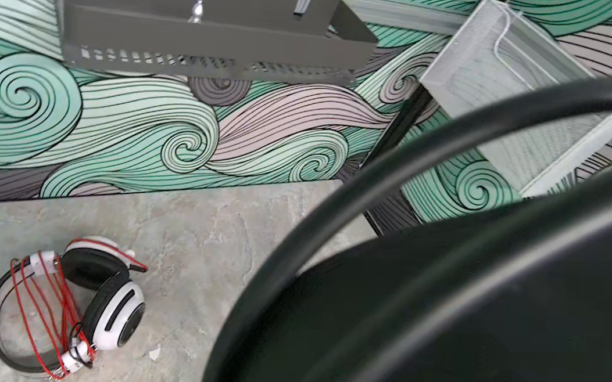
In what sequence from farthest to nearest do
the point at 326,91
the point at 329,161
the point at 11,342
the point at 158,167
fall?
the point at 329,161, the point at 326,91, the point at 158,167, the point at 11,342

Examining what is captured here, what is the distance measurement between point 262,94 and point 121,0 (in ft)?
1.070

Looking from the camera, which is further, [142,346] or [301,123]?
[301,123]

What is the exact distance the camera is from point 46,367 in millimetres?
423

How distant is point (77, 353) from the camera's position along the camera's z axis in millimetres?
434

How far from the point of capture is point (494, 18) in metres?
0.749

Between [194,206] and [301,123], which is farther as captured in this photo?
[301,123]

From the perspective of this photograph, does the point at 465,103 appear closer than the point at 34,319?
No

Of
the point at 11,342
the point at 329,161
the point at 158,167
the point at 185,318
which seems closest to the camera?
the point at 11,342

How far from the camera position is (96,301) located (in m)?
0.458

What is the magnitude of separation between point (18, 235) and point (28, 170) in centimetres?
11.3

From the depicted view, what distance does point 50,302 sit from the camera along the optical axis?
51.1cm

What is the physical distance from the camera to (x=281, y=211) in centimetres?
86.9

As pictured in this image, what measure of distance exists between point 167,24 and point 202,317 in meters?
0.421

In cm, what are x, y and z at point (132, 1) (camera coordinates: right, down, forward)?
(-22.1, -22.6, 47.9)

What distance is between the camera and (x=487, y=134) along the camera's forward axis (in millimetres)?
75

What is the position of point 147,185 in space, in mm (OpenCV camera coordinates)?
(-322, -11, 750)

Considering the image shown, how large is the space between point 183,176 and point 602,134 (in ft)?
2.141

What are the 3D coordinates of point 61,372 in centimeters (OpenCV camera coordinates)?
(-31.7, 22.3, 43.7)

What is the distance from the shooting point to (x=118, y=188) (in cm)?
71.7

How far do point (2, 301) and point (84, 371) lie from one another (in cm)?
16.0

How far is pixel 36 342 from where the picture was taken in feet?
1.534

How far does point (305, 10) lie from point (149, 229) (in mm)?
427
